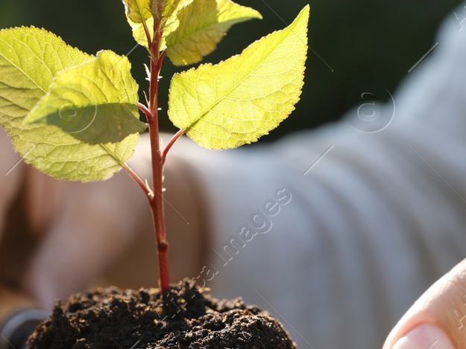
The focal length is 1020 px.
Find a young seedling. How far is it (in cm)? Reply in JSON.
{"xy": [105, 91], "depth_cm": 29.5}
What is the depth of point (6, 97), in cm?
29.4
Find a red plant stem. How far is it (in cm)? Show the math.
Pixel: (156, 164)
Opposite edges: (156, 26), (161, 290)
Size in the image = sqrt((161 - 156)^2 + (290 - 26)^2) = 264 px
Actual size ≈ 8.2 cm
Distance = focal length * actual size / size in the image = 1020 * 8.2 / 264 = 31.7 cm
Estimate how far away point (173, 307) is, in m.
0.321
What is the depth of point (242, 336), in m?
0.301
